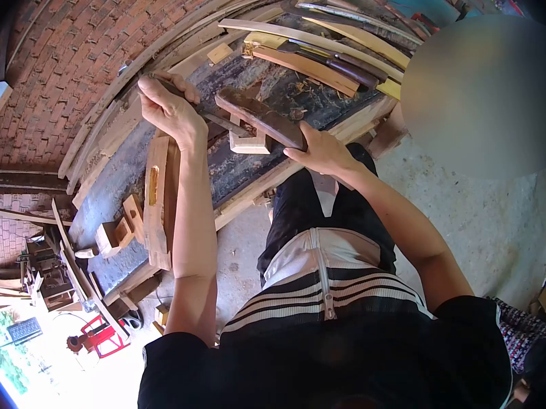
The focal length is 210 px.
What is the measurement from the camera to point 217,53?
0.490 metres

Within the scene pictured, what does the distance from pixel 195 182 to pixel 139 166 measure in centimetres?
43.3

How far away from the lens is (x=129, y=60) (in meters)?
0.916

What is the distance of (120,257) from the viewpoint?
1.938 feet

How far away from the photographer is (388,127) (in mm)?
717

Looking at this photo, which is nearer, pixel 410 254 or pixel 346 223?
pixel 410 254

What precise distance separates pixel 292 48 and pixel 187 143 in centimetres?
41.2

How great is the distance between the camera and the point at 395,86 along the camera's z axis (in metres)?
0.404

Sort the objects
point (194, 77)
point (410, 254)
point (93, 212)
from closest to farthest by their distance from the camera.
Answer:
point (410, 254) → point (194, 77) → point (93, 212)

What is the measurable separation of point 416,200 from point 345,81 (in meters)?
0.935

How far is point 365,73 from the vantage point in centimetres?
39.0

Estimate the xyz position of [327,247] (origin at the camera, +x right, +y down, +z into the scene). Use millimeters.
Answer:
(101, 80, 373)

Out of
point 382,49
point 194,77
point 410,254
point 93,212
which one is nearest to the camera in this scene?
point 410,254

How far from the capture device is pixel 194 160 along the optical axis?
26.4cm

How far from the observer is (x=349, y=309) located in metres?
0.179

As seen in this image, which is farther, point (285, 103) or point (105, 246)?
point (105, 246)

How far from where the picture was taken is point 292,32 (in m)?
0.441

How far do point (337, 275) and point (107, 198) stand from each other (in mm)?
778

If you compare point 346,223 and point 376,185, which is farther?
point 346,223

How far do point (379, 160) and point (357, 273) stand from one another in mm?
987

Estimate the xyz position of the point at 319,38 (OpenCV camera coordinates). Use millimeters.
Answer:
(129, -459, 435)

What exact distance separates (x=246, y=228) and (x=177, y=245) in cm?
89.4

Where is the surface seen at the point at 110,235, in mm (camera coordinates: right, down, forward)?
(-529, 99, 529)
